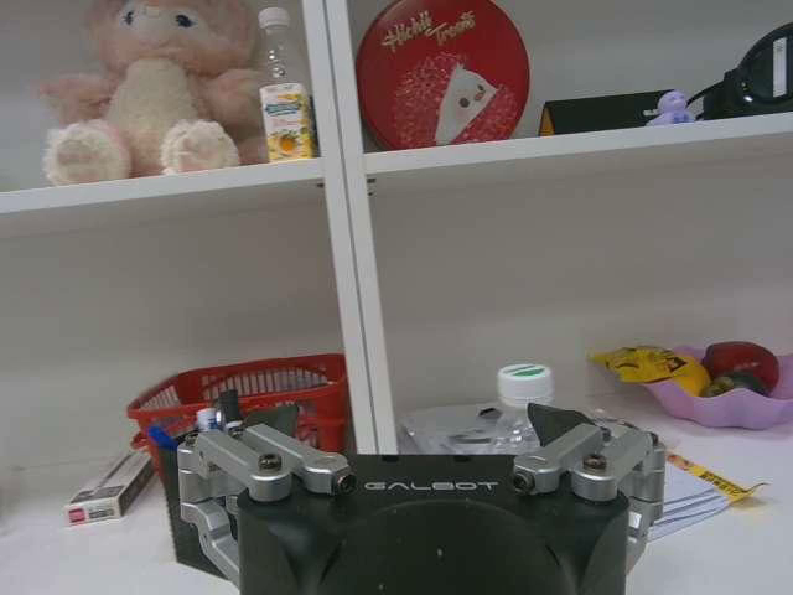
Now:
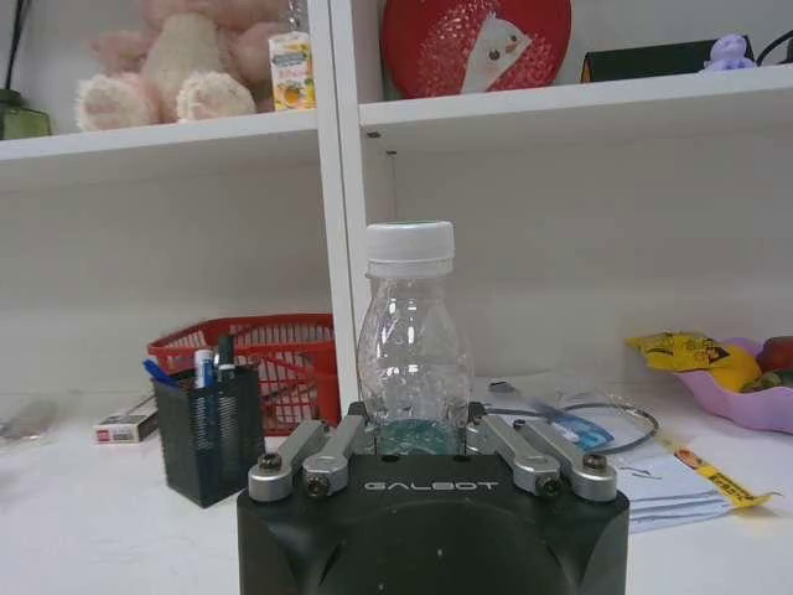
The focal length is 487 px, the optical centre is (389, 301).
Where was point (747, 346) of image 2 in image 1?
[692, 353]
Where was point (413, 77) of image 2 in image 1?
[388, 122]
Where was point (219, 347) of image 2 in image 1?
[222, 403]
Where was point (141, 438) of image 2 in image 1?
[123, 512]
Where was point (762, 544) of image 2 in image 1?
[765, 532]
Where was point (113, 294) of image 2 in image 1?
[62, 354]
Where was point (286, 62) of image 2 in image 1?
[280, 111]
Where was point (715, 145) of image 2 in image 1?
[650, 179]
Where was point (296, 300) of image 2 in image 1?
[272, 345]
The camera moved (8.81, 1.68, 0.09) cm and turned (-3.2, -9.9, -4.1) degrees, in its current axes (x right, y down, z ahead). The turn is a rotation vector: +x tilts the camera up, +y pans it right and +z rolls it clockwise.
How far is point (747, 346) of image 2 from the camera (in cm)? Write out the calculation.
In image 1: (692, 353)
Lens distortion: small
Corrected for the turn = (692, 353) rotated by (3.2, 9.9, 4.1) degrees = (817, 358)
Disparity in x = 817 - 747 = 70 px
Pixels from centre = 817 - 389 = 428 px
Depth = (focal length * move right - pixels from centre * move ahead) / disparity = (487 * 8.81 - 428 * 0.09) / 70 = (4290.47 - 38.52) / 70 = 4251.95 / 70 = 60.7 cm
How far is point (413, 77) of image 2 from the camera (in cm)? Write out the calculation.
In image 1: (388, 122)
Lens distortion: small
Corrected for the turn = (388, 122) rotated by (3.2, 9.9, 4.1) degrees = (488, 90)
Disparity in x = 488 - 413 = 75 px
Pixels from centre = 488 - 389 = 99 px
Depth = (focal length * move right - pixels from centre * move ahead) / disparity = (487 * 8.81 - 99 * 0.09) / 75 = (4290.47 - 8.91) / 75 = 4281.56 / 75 = 57.1 cm
